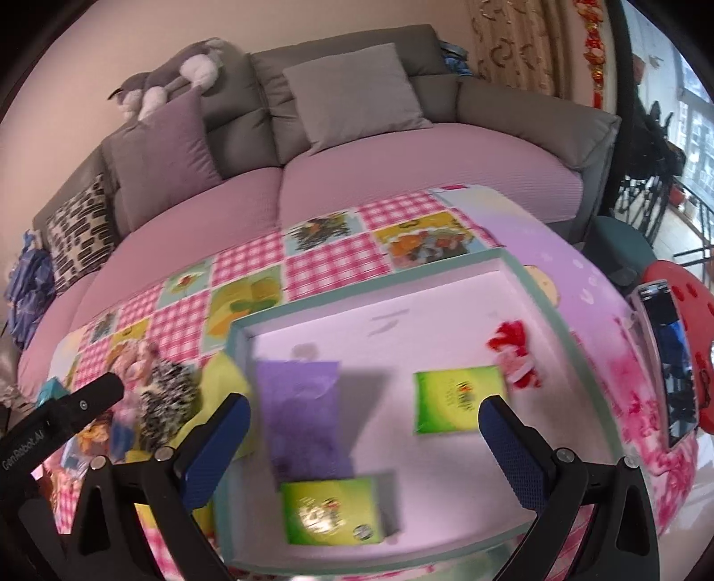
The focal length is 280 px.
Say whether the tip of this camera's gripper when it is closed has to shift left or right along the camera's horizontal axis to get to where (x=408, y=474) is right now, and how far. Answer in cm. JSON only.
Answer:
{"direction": "right", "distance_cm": 3.1}

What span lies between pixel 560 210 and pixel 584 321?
0.550 metres

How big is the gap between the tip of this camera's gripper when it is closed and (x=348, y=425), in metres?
0.086

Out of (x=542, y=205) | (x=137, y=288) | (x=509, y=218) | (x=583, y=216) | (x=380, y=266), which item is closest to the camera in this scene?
(x=380, y=266)

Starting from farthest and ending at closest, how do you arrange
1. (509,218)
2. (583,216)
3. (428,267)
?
(583,216), (509,218), (428,267)

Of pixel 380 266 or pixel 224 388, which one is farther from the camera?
pixel 380 266

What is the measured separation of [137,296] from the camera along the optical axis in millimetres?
403

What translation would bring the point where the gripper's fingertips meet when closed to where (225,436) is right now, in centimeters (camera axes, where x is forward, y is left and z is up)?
(-4.7, 4.9, -0.6)

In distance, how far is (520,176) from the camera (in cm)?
50.4

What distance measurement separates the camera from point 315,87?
0.654 m

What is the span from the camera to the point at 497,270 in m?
0.262

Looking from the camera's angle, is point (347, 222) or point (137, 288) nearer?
point (347, 222)

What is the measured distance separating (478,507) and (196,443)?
17.3 cm

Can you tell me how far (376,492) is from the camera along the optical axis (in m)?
0.163

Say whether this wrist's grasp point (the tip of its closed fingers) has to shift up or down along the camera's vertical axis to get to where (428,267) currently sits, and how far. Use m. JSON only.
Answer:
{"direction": "up", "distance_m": 0.082}

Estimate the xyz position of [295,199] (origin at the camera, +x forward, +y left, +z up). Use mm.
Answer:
(565, 150, 261)

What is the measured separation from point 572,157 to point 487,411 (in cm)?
79.5

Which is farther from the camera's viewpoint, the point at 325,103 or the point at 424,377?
the point at 325,103

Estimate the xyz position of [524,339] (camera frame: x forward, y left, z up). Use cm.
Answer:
(18.9, -12.8, -1.9)

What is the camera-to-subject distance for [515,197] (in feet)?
1.685

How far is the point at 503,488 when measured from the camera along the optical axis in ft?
0.470

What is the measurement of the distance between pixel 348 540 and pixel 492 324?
20.6cm

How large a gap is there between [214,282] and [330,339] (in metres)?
0.231

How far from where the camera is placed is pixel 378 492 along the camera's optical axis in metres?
0.163

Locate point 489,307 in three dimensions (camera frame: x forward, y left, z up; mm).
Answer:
(239, -120, 7)

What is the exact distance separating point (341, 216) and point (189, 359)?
0.298 metres

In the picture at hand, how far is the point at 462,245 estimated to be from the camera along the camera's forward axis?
1.003 feet
